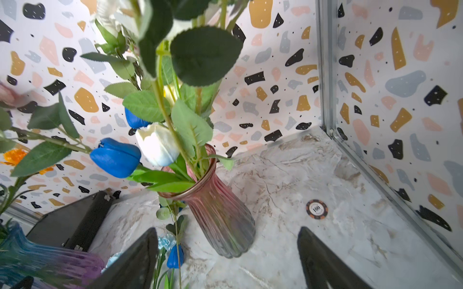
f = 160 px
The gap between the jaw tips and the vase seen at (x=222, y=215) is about 181 millimeters.
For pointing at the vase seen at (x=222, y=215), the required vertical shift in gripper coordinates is down.
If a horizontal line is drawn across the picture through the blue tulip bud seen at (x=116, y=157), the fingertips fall below it.
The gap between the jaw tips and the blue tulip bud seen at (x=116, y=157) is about 135 millimeters.
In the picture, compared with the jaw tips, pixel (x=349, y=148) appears higher.
